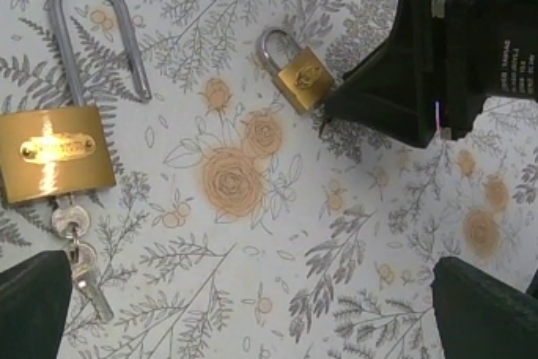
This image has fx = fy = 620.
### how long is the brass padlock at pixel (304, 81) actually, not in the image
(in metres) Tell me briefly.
Approximately 0.060 meters.

